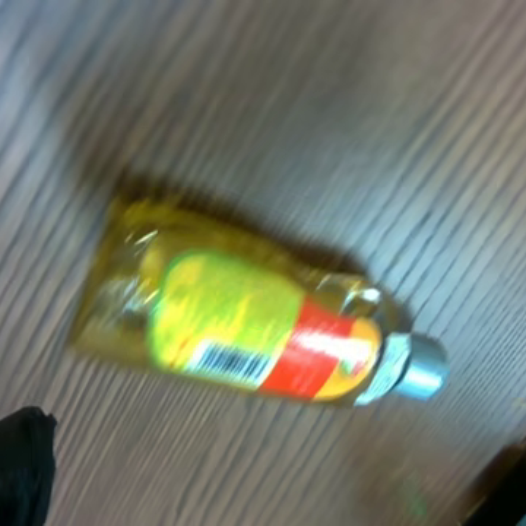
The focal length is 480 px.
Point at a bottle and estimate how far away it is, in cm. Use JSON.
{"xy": [208, 309], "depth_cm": 16.8}
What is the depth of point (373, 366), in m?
0.200
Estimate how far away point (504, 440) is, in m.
0.309
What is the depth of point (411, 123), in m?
0.206
